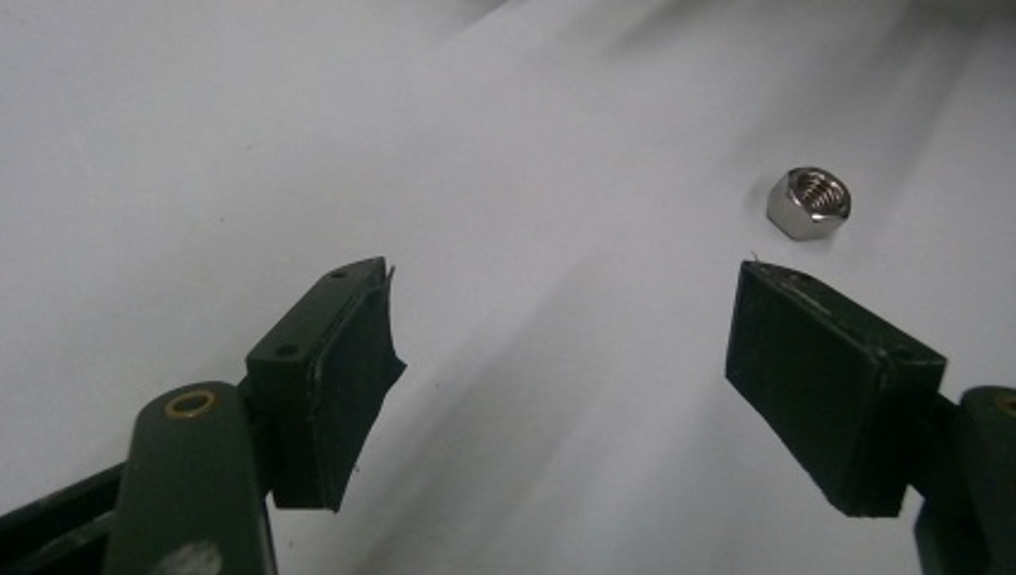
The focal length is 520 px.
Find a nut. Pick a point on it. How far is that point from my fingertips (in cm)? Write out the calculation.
Where the fingertips would meet: at (554, 297), depth ~ 11.2 cm
Nut: at (808, 197), depth ~ 16.2 cm
Ahead = object depth - fingertip depth = 16.2 - 11.2 = 5.0 cm
Right of the fingertips ~ 8.4 cm
Down from the fingertips ~ -3.0 cm
Total distance = sqrt(ahead**2 + right**2 + down**2) = sqrt(5.0**2 + 8.4**2 + (-3.0)**2) = 10.2 cm
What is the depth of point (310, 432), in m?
0.067
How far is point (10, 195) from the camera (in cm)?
14.6
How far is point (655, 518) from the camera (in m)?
0.124
